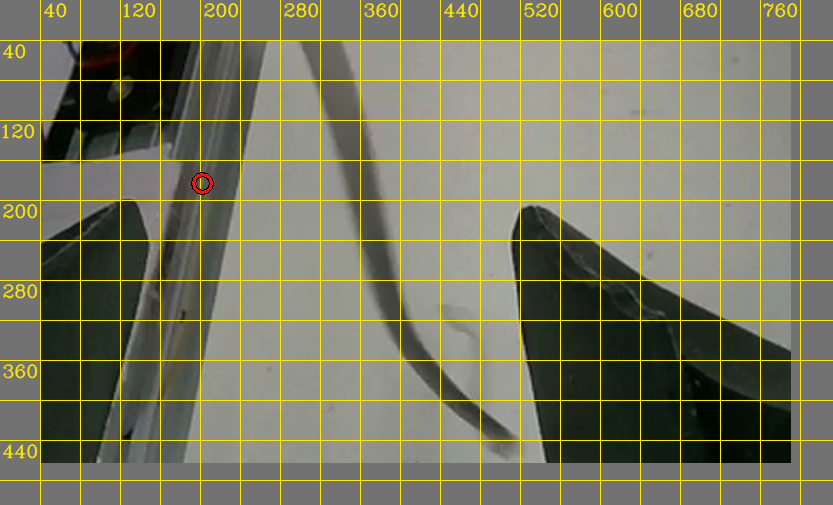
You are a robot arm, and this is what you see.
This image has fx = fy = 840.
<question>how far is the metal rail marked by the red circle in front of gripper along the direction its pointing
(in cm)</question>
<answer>Approximately 18.5 centimeters.</answer>
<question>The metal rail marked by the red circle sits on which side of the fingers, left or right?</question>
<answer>Left.</answer>
